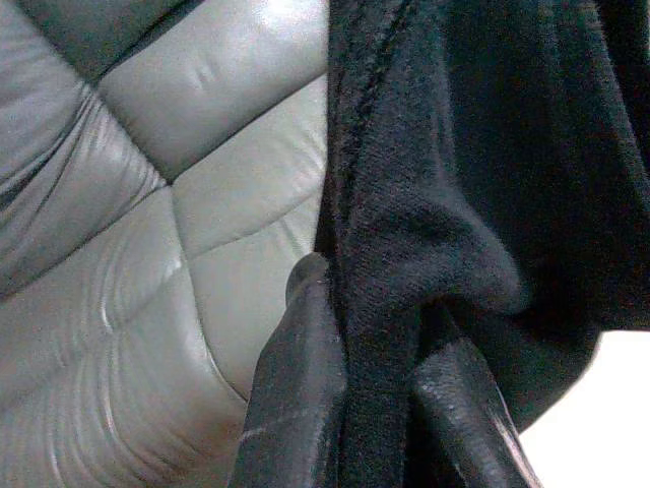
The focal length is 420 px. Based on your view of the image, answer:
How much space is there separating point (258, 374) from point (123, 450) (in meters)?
0.54

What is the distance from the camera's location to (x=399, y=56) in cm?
6.2

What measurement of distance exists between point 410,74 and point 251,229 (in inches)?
23.10

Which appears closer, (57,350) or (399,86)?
(399,86)

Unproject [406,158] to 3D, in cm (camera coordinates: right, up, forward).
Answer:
(1.1, 1.3, 6.0)

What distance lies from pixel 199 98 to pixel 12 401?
59.3 cm

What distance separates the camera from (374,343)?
0.193 ft

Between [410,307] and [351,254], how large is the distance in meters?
0.01

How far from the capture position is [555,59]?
7.6 centimetres

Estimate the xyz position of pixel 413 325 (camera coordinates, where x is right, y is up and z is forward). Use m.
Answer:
(0.012, -0.012, 0.060)

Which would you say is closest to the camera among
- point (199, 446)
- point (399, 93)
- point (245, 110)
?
point (399, 93)

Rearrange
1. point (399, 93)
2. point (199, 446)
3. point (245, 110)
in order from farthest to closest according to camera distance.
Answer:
point (245, 110)
point (199, 446)
point (399, 93)

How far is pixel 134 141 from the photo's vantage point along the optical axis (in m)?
0.82

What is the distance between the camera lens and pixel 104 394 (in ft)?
1.73

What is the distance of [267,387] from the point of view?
63 mm

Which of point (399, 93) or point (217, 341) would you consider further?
point (217, 341)

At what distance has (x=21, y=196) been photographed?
2.462 feet

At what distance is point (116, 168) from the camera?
804 millimetres

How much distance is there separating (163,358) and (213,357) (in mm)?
72

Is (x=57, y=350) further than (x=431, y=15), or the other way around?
(x=57, y=350)

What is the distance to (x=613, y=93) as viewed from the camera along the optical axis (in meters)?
0.07

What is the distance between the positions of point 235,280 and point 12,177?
0.51m

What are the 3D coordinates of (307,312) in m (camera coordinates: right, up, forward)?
(-0.004, -0.012, 0.070)
